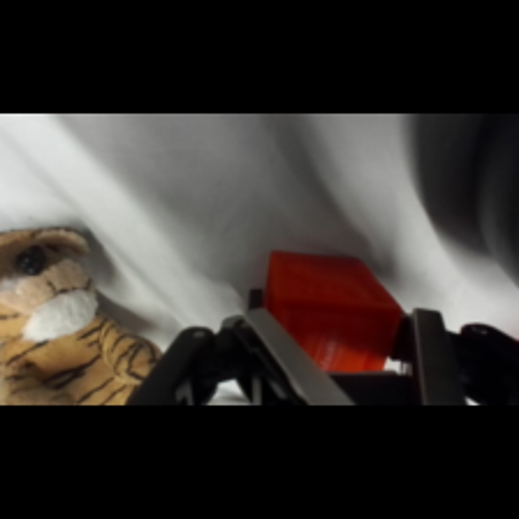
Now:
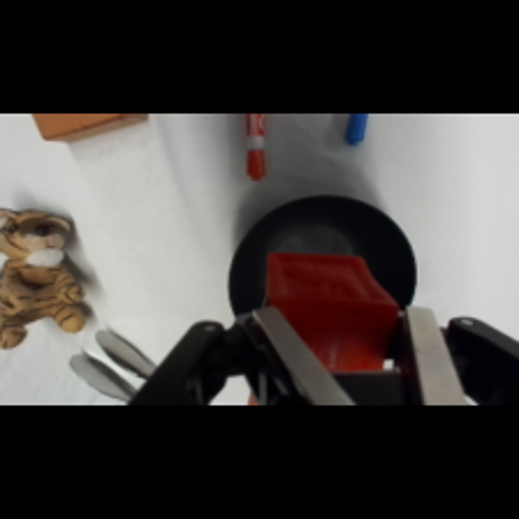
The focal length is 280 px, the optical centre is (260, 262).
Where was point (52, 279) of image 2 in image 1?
[95, 350]
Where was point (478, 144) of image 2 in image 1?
out of view
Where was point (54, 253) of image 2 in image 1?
[75, 302]
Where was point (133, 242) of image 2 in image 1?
[209, 227]
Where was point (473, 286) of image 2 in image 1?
out of view
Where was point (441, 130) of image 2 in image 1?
out of view
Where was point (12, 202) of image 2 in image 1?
out of view
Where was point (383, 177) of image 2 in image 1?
out of view
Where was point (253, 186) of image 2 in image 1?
out of view
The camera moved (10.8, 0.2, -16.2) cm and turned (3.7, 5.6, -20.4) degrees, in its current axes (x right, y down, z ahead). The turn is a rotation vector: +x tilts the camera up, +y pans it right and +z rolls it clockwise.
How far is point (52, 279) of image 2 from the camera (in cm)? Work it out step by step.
In image 1: (95, 350)
Lens distortion: small
With the camera's turn undone = (95, 350) rotated by (-3.7, -5.6, 20.4) degrees = (27, 303)
Disparity in x = 27 − 52 = -25 px
Pixels from centre = 27 − 260 = -233 px
Depth = (focal length × move right − pixels from centre × move ahead) / disparity = (280 × 10.8 − (-233) × (-16.2)) / (-25) = (3024 − 3774.6) / (-25) = -750.6 / (-25) = 30.0 cm
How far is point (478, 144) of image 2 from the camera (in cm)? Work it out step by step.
In image 1: out of view, so can't triangulate
Depth by eye ≈ 28.1 cm
